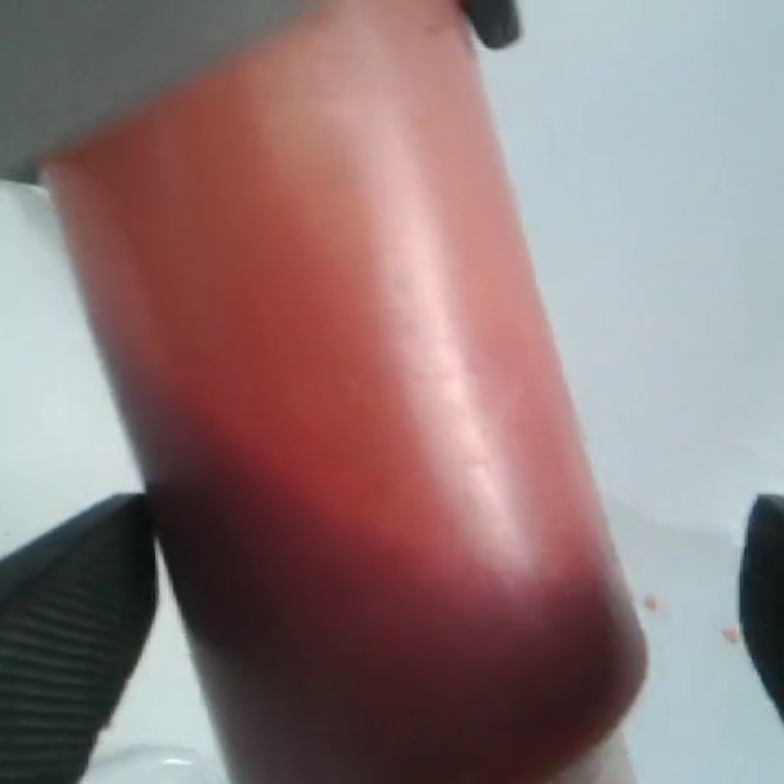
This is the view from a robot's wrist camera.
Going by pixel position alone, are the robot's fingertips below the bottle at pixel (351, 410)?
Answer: yes
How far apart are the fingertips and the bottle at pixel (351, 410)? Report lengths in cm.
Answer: 4.9
